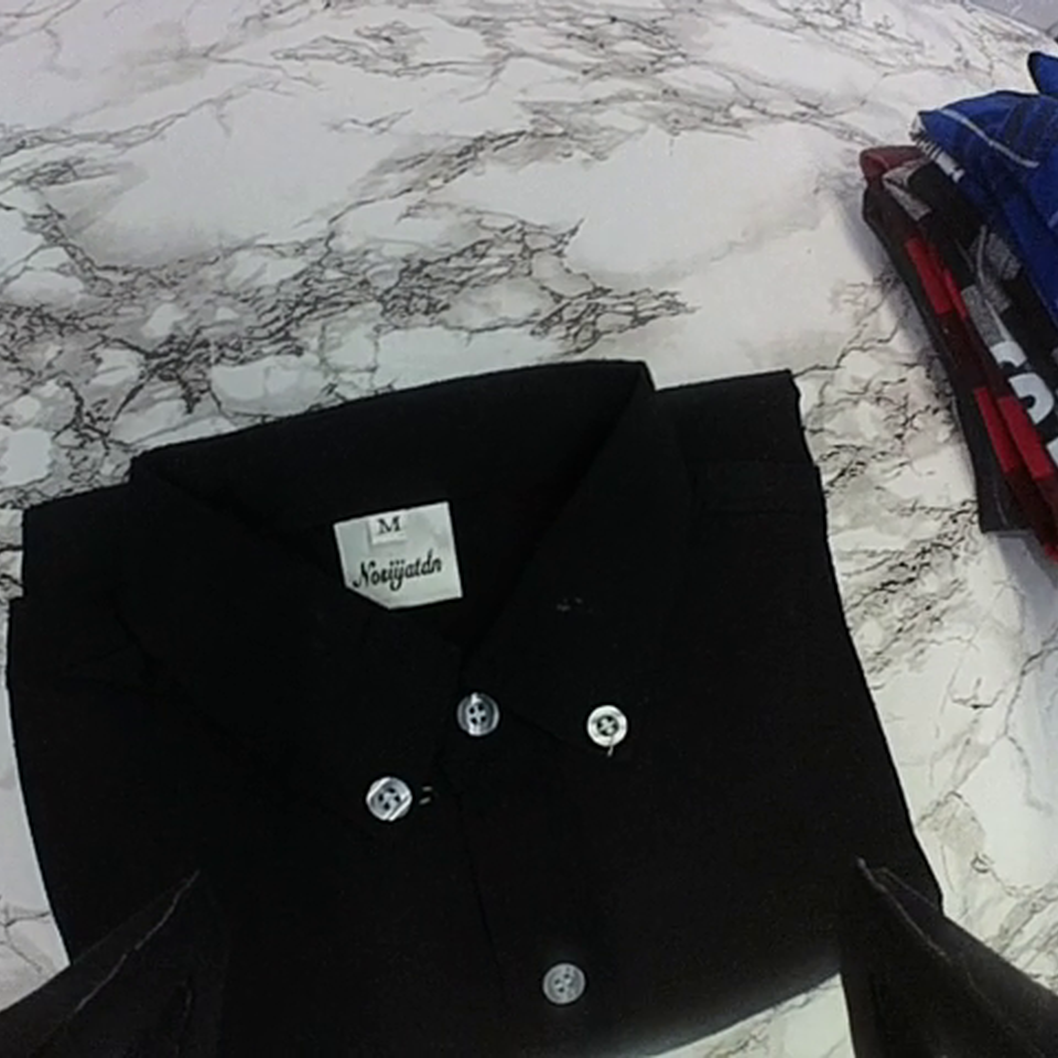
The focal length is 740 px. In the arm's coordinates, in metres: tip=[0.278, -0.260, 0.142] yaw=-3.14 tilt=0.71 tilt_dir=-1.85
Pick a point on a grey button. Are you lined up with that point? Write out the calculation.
Grey button: pixel (479, 715)
Where the gripper would land if it went straight down: (447, 835)
Gap right in the image: about 0.009 m
Gap up in the image: about 0.033 m
Image right, in the arm's axes = (cos(yaw), sin(yaw)) = (cos(-3.14), sin(-3.14)) = (-1.000, -0.002)
Image up, in the arm's axes = (-sin(yaw), cos(yaw)) = (0.002, -1.000)
Move = gap right * image right + gap up * image up = 0.009 * (-1.000, -0.002) + 0.033 * (0.002, -1.000) = (-0.009, -0.033) m
Goal = tip + move = (0.278, -0.260) + (-0.009, -0.033) = (0.269, -0.293) m
Length of the move = sqrt((-0.009)^2 + (-0.033)^2) = 0.034 m
Lined up (within 0.02 m)? 0.034 >= 0.02, so no
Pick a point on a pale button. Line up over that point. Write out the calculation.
Pale button: pixel (563, 981)
Where the gripper would land if it went straight down: (447, 835)
Gap right in the image: about 0.030 m
Gap up in the image: about -0.042 m
Image right, in the arm's axes = (cos(yaw), sin(yaw)) = (cos(-3.14), sin(-3.14)) = (-1.000, -0.002)
Image up, in the arm's axes = (-sin(yaw), cos(yaw)) = (0.002, -1.000)
Move = gap right * image right + gap up * image up = 0.030 * (-1.000, -0.002) + (-0.042) * (0.002, -1.000) = (-0.030, 0.042) m
Goal = tip + move = (0.278, -0.260) + (-0.030, 0.042) = (0.248, -0.218) m
Length of the move = sqrt((-0.030)^2 + 0.042^2) = 0.052 m
Lined up before moving (within 0.02 m)? 0.052 >= 0.02, so no
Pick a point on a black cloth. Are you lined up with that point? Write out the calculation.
Black cloth: pixel (214, 699)
Where the gripper would land if it went straight down: (447, 835)
Gap right in the image: about -0.061 m
Gap up in the image: about 0.034 m
Image right, in the arm's axes = (cos(yaw), sin(yaw)) = (cos(-3.14), sin(-3.14)) = (-1.000, -0.002)
Image up, in the arm's axes = (-sin(yaw), cos(yaw)) = (0.002, -1.000)
Move = gap right * image right + gap up * image up = -0.061 * (-1.000, -0.002) + 0.034 * (0.002, -1.000) = (0.061, -0.034) m
Goal = tip + move = (0.278, -0.260) + (0.061, -0.034) = (0.339, -0.294) m
Length of the move = sqrt(0.061^2 + (-0.034)^2) = 0.070 m
Lined up (within 0.02 m)? 0.070 >= 0.02, so no
